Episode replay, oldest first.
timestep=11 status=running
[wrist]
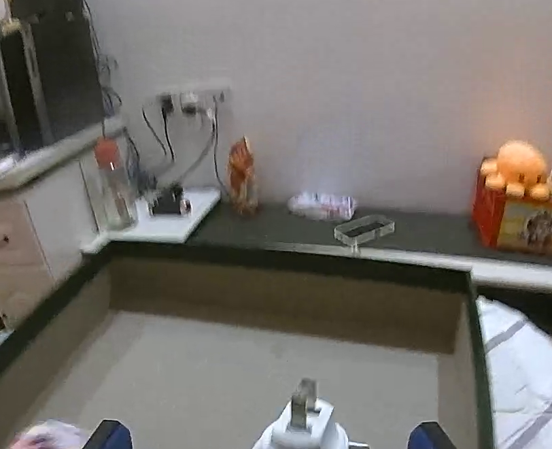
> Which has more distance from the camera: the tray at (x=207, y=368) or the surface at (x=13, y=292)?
The surface at (x=13, y=292)
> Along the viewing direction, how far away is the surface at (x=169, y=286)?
About 0.317 m
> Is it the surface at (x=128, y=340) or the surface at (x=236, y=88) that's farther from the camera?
The surface at (x=236, y=88)
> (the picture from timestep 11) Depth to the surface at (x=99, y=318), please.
About 0.309 m
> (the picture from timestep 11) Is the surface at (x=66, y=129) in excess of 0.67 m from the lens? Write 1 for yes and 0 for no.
1
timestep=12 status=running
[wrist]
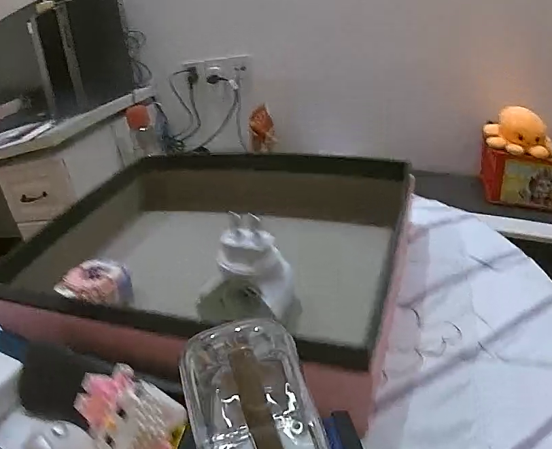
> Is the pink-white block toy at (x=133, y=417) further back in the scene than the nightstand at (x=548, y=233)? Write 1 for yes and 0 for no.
0
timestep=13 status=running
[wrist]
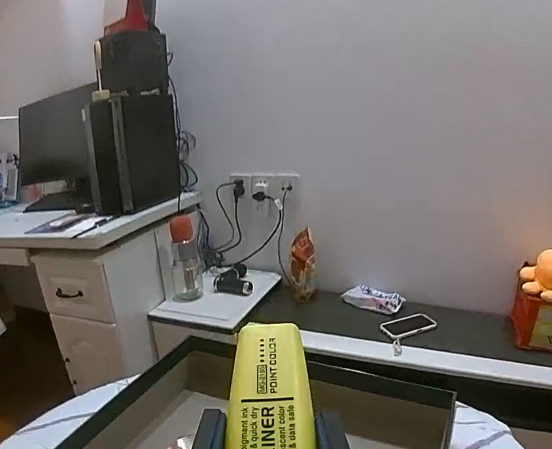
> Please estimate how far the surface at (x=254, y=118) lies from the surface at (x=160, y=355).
About 0.827 m
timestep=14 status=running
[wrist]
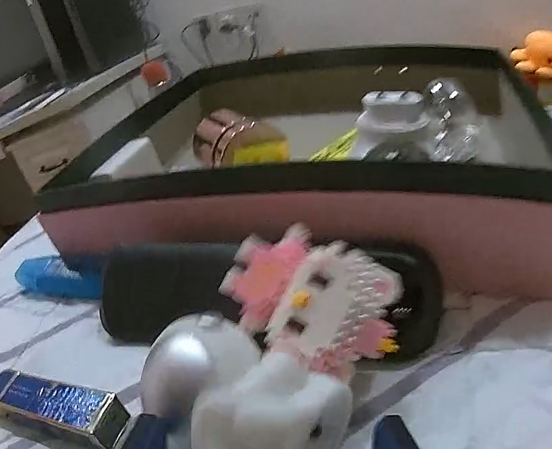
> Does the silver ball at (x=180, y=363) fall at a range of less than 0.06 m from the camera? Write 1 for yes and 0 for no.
0
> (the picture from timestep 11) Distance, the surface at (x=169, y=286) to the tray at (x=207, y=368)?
About 0.084 m
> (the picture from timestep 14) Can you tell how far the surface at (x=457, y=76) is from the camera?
About 0.311 m
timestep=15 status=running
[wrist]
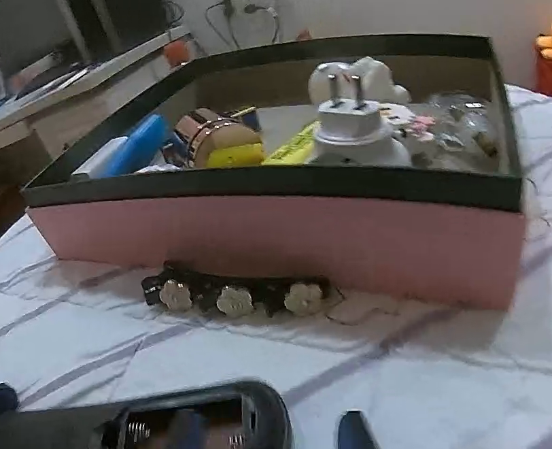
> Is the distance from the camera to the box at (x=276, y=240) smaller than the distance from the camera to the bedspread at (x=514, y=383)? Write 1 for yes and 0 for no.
0
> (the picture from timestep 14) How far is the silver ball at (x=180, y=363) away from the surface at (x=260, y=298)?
About 0.035 m
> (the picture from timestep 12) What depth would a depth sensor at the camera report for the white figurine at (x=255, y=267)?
About 0.239 m
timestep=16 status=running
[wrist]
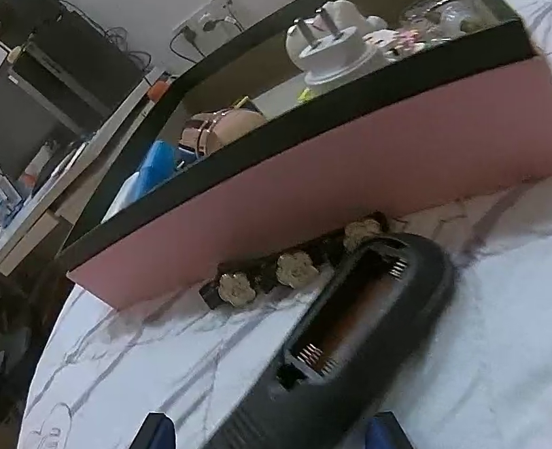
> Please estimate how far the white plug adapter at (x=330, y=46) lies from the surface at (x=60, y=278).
About 2.533 m
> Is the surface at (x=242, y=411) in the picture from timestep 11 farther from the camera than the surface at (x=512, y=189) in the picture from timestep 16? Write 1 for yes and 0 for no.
1
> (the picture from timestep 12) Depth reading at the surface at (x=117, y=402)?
About 0.164 m
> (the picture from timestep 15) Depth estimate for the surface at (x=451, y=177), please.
About 0.129 m
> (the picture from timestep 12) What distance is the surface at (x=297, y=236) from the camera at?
About 0.355 m
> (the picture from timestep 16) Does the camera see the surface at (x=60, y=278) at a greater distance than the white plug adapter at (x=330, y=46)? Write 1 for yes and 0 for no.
1
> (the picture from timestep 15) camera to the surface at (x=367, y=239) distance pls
About 0.156 m
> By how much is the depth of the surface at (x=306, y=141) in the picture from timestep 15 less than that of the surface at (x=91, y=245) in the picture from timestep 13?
0.762 m
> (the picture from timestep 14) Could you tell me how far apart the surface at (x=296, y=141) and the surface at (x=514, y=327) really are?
About 0.216 m
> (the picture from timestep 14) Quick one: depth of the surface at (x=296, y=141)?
About 0.315 m
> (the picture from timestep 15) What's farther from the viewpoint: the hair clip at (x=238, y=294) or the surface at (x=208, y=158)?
The surface at (x=208, y=158)
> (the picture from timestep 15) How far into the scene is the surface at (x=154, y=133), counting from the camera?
About 0.303 m
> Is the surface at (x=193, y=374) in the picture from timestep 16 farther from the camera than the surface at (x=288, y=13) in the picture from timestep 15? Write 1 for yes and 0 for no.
0
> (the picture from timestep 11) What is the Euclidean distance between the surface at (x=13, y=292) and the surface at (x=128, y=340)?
About 0.954 m
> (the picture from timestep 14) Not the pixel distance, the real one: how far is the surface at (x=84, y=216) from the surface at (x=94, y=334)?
About 0.064 m
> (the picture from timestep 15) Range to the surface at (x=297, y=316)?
About 0.171 m
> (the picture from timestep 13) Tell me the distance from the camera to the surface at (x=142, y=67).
About 1.208 m
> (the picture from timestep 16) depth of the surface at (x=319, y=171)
About 0.154 m
